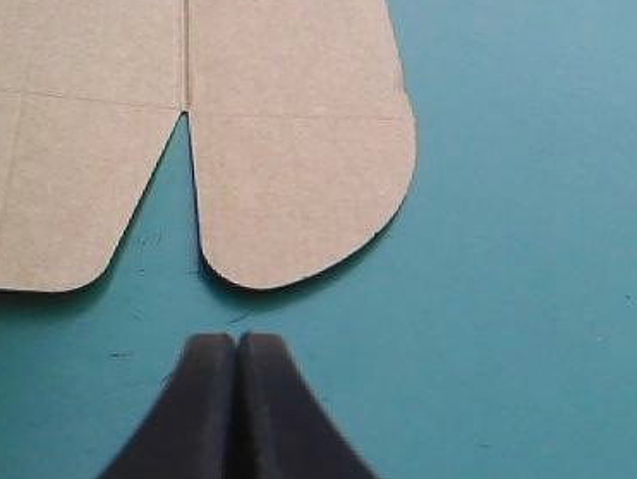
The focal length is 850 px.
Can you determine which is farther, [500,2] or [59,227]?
[500,2]

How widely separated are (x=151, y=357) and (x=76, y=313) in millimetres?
31

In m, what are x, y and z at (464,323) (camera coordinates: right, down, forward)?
(0.052, 0.030, 0.317)

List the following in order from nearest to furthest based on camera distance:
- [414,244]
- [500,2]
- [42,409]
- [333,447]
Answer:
[333,447], [42,409], [414,244], [500,2]

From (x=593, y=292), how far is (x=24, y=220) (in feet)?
0.701

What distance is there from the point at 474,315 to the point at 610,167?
0.356 feet

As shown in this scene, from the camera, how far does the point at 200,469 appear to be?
3.33 inches

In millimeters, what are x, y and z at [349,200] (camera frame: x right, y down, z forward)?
(12, -16, 340)

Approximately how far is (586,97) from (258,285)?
0.644 feet

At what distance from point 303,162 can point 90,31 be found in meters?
0.119

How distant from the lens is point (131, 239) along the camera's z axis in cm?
31.3

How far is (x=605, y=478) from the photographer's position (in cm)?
29.1

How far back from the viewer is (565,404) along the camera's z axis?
0.305m

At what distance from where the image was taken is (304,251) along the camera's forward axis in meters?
0.319

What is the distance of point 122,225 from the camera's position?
31.1 centimetres

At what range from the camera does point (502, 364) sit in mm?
310

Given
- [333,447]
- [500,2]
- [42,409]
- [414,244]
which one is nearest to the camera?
[333,447]

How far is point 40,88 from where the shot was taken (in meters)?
0.346

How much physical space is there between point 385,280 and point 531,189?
84mm

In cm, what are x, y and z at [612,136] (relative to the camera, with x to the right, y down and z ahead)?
(13.0, -4.7, 39.4)

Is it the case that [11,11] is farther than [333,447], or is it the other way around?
[11,11]

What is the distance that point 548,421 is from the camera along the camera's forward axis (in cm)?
30.0

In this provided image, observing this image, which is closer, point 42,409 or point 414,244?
point 42,409
